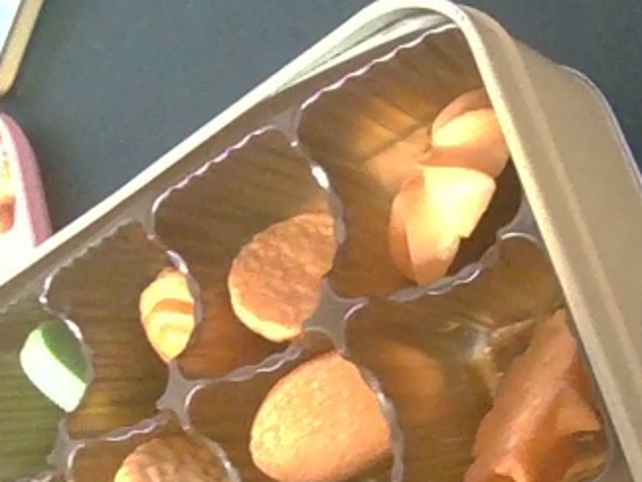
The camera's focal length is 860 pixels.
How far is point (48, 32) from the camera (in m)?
0.302
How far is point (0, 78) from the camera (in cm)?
30.9
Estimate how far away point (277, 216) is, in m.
0.192
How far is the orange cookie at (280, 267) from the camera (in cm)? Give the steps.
Physical size ≈ 2.9 cm
Endpoints: (257, 332), (300, 214)
Apparent size = √((300 - 257)² + (332 - 214)²) = 126 px
Distance = focal length · physical size / apparent size = 860 · 2.9 / 126 = 19.8 cm
